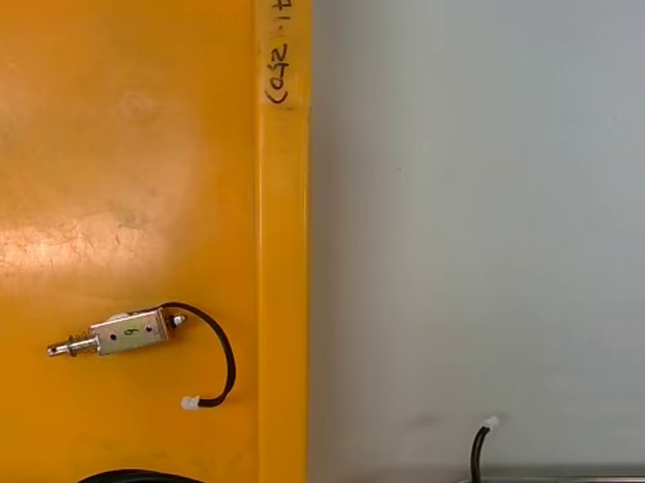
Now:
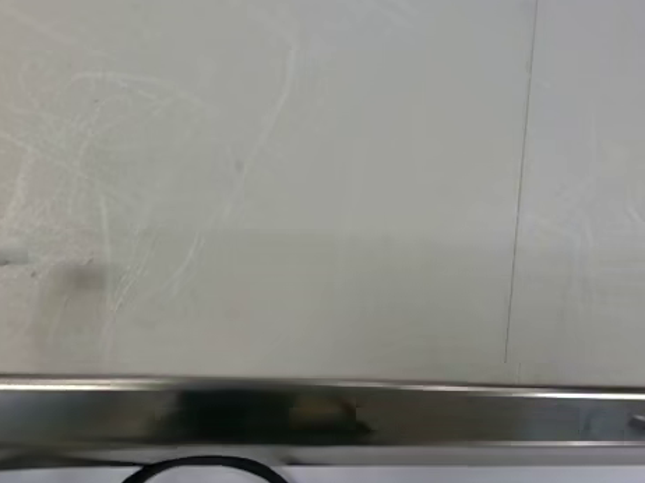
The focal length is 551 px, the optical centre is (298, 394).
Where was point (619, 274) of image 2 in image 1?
out of view
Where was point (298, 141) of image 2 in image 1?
[592, 353]
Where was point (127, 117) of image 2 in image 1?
[516, 348]
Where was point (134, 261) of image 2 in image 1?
[514, 411]
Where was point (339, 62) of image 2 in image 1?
[615, 315]
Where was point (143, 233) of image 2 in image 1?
[518, 398]
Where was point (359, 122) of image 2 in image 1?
[622, 342]
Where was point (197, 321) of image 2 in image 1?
[539, 437]
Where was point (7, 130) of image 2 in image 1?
[464, 357]
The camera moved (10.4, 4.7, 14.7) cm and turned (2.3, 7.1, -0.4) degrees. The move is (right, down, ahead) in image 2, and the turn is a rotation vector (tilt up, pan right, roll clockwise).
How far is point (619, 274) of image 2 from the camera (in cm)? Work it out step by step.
Match in image 1: out of view, so can't triangulate
Estimated depth ≈ 13.6 cm
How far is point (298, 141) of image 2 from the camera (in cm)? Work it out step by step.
Match in image 1: (592, 353)
Lens distortion: small
Without the rotation = (592, 353) rotated by (-2.3, -7.1, 0.4) degrees = (509, 379)
Disparity in y = 379 − 141 = 238 px
Pixels from centre = 379 − 394 = -15 px
Depth = (focal length × move down − pixels from centre × move ahead) ÷ disparity = (551 × 4.7 − (-15) × 14.7) ÷ 238 = (2589.7 − (-220.5)) ÷ 238 = 2810.2 ÷ 238 = 11.8 cm
